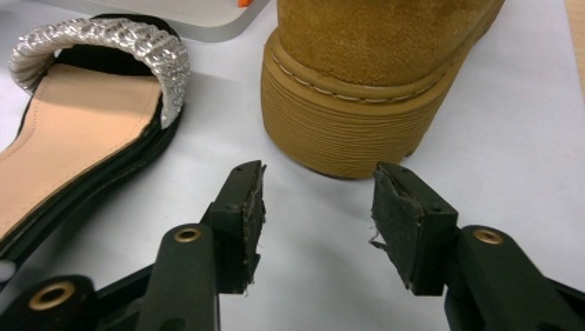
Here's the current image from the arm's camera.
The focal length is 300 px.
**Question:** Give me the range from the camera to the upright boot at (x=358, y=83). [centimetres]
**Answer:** roughly 11.0 cm

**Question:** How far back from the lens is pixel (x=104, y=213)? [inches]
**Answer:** roughly 5.5 in

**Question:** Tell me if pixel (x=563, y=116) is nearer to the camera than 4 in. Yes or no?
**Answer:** no

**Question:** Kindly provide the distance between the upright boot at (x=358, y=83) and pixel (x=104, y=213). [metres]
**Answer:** roughly 0.128 m

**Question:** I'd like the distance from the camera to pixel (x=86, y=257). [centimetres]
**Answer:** roughly 12.9 cm

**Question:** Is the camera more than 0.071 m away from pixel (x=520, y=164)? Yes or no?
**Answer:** yes

